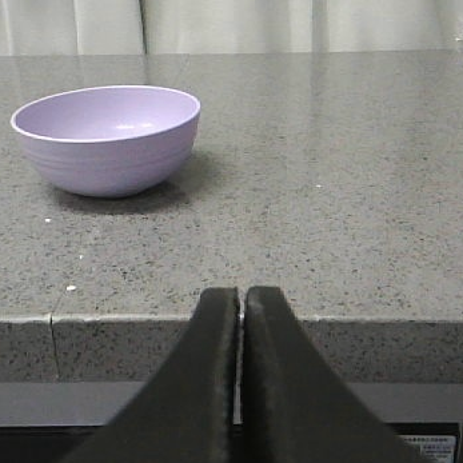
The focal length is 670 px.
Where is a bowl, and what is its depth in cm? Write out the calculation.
Location: (112, 142)
Edge pixels: (19, 141), (192, 141)
Size in pixels = 192 - 19 = 173 px
Actual size ≈ 11.4 cm
Distance = focal length · actual size / size in pixels = 670 · 11.4 / 173 = 44.2 cm
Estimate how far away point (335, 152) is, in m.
0.55
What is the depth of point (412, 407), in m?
0.38
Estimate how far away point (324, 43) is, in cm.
93.6
